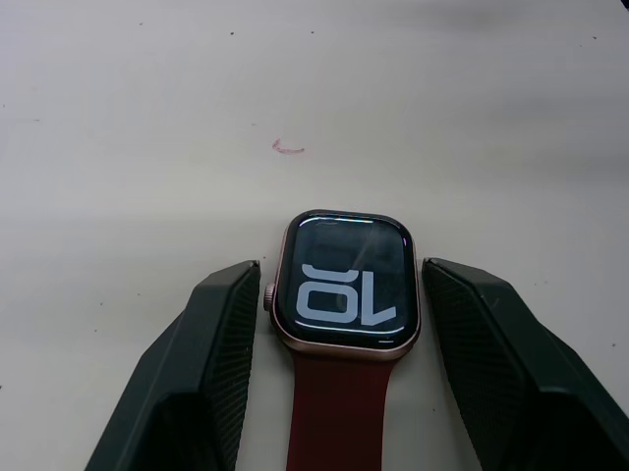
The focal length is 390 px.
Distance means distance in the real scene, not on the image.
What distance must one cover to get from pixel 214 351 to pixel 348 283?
0.039 m

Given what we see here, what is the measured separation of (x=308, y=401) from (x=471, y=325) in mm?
38

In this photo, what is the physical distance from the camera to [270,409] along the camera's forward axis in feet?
0.309

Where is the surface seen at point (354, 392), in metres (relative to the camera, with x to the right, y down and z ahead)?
(0.009, 0.035, 0.083)

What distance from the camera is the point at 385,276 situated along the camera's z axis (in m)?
0.093

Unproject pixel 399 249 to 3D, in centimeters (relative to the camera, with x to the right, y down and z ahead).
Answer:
(2.1, 0.4, 9.6)

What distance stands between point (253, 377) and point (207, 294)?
0.109 feet

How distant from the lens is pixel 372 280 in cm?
9.3

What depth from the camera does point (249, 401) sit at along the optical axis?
0.308 ft

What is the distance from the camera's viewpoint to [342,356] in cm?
8.6

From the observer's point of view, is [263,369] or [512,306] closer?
[512,306]

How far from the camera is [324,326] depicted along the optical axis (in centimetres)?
8.6

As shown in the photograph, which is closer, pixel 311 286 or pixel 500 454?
pixel 500 454

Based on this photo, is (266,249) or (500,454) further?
(266,249)

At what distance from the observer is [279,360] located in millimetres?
101

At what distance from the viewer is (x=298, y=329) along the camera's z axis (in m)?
0.086

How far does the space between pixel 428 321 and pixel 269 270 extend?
45 millimetres

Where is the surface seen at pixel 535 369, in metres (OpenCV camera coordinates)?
(0.034, 0.021, 0.059)

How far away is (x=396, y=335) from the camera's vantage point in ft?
0.281

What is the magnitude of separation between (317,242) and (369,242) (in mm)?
13
